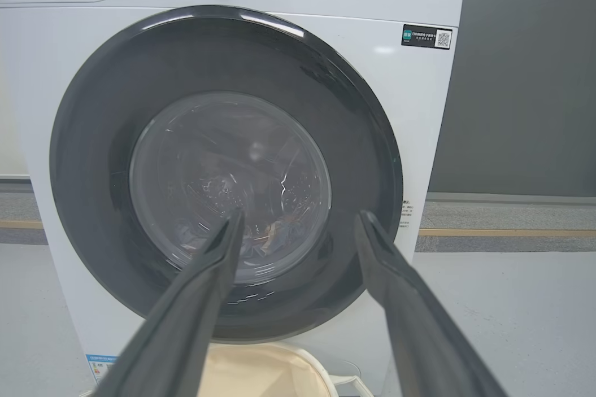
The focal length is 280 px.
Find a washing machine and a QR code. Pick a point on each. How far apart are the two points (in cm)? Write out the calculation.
Washing machine: pixel (212, 101), depth: about 38.2 cm
QR code: pixel (443, 34), depth: about 36.4 cm
Difference in the image plane: about 32.9 cm
Depth difference = 38.2 - 36.4 = 1.8 cm
Straight-line distance = sqrt(difference in the image plane^2 + depth difference^2) = sqrt(32.9^2 + 1.8^2) = 32.9 cm
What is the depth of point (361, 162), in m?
0.38
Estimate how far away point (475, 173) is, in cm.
145.5
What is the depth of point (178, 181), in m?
0.44
